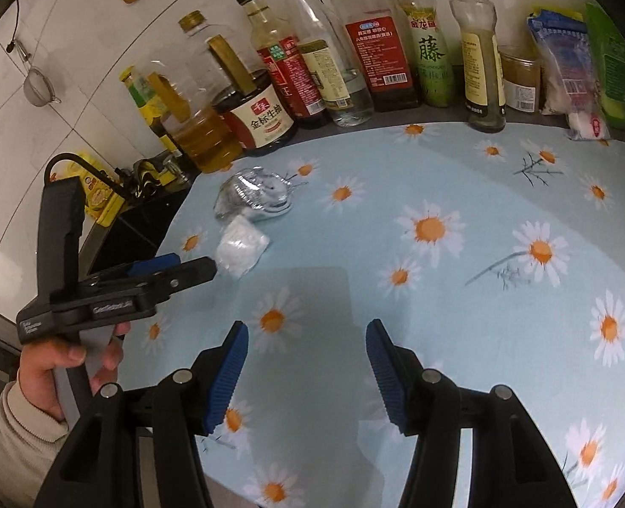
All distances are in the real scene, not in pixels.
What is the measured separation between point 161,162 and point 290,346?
57.2cm

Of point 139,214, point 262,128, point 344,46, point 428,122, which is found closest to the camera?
point 344,46

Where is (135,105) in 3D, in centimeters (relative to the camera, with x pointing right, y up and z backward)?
(-40.8, 35.2, -42.8)

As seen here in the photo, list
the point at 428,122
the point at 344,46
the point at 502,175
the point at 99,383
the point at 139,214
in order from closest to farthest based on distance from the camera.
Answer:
the point at 99,383, the point at 502,175, the point at 344,46, the point at 428,122, the point at 139,214

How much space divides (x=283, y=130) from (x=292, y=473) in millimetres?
416

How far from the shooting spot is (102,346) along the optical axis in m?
0.139

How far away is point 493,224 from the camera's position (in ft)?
0.608

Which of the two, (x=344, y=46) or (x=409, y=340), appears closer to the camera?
(x=409, y=340)

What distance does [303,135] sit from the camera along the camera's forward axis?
37.2cm

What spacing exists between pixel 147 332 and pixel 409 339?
1.047ft

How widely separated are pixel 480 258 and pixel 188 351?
11.68 inches

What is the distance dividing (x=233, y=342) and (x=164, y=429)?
0.172 ft

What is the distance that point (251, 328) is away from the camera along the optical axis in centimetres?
23.1

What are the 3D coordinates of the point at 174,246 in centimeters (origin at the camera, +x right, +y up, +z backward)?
(-21.0, 1.2, -36.0)

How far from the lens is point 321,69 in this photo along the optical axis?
0.857ft

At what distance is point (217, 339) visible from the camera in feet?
0.786

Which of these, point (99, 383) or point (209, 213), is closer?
point (99, 383)

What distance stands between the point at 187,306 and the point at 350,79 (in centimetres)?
34.7

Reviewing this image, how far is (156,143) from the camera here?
54.1 cm

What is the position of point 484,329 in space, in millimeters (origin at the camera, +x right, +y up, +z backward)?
(123, -53, -151)

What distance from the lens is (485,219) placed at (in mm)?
191

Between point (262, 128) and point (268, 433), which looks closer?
point (268, 433)

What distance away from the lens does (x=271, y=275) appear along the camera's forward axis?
254mm
